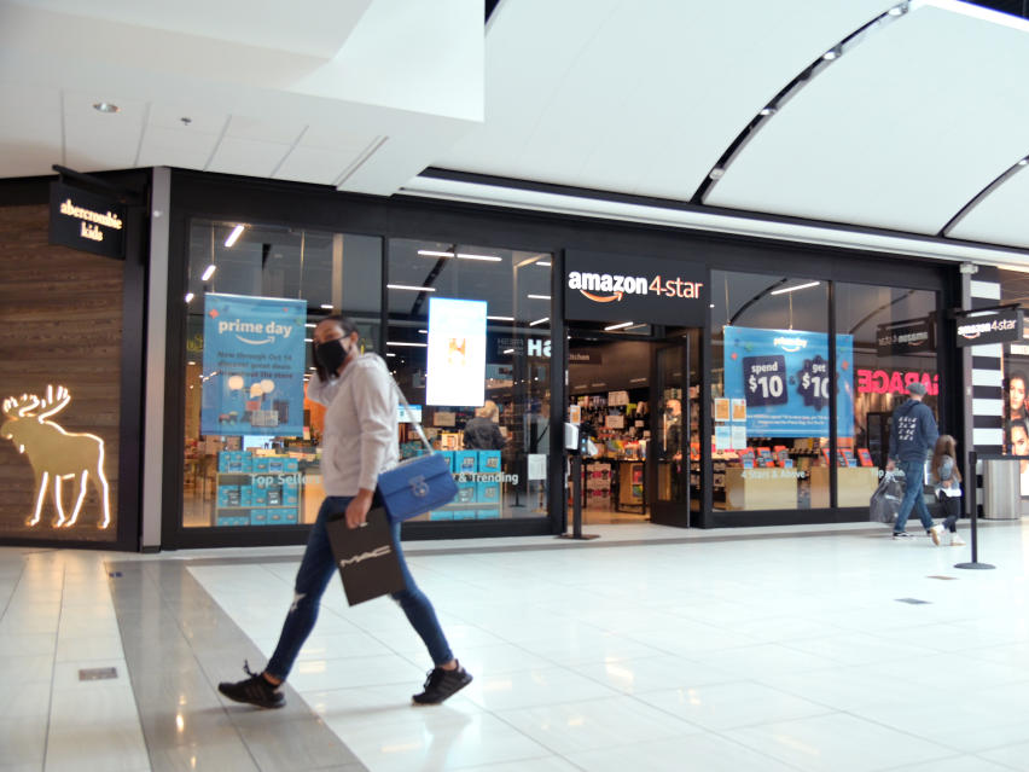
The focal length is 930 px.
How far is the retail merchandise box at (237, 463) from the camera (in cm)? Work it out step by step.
Edge pixels: (217, 462), (252, 462)
Actual span ≈ 30.7 cm
Span in pixels = 252 − 217 = 35 px
Distance from the camera = focal length × actual span / span in pixels = 930 × 30.7 / 35 = 815.7 cm
